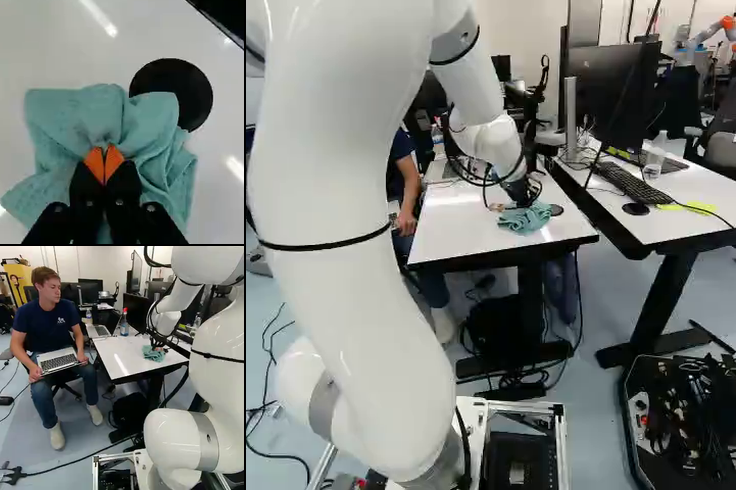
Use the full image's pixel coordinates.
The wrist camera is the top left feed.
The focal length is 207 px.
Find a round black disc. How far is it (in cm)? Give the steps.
Pixel: (185, 89)
Opposite edges: (141, 68), (211, 110)
Size in the image = sqrt((211 - 141)^2 + (110 - 68)^2) = 82 px
True size ≈ 8.7 cm
Depth = focal length * true size / size in the image = 207 * 8.7 / 82 = 22.0 cm
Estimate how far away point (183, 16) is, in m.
0.245
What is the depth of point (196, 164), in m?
0.194
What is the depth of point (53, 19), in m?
0.270
